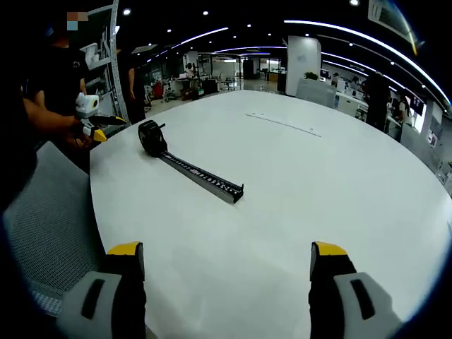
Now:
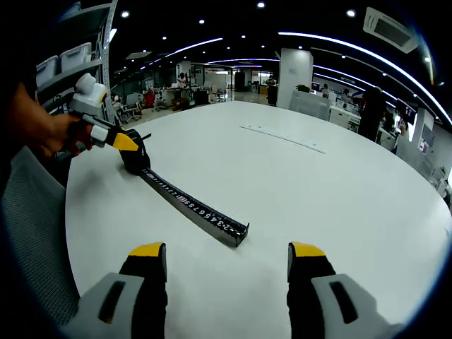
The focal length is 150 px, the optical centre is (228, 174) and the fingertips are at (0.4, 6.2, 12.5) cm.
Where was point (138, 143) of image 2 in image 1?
[156, 131]
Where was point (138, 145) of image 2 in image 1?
[157, 132]
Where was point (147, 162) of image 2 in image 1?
[165, 146]
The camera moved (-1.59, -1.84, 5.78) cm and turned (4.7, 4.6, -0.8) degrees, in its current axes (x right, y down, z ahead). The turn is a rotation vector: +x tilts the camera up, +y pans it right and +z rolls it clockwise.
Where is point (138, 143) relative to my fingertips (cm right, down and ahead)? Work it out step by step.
Match in image 1: (156, 131)
Lens distortion: too large to triangulate
Depth by eye ≈ 24.9 cm
Right of the camera ≈ -17.6 cm
Down from the camera ≈ -6.1 cm
Offset = (right, down, depth) − fingertips = (-17.6, -6.1, 24.9) − (0.4, 6.2, 12.5) = (-18.0, -12.3, 12.4) cm
Would closing now pinch that exact spot? no
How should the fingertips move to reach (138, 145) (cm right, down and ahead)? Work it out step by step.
Match in image 1: (157, 132)
Lens distortion: too large to triangulate
Depth by eye ≈ 25.0 cm
Right of the camera ≈ -17.5 cm
Down from the camera ≈ -5.8 cm
Offset = (right, down, depth) − fingertips = (-17.5, -5.8, 25.0) − (0.4, 6.2, 12.5) = (-17.9, -12.0, 12.5) cm
Would closing now pinch that exact spot? no
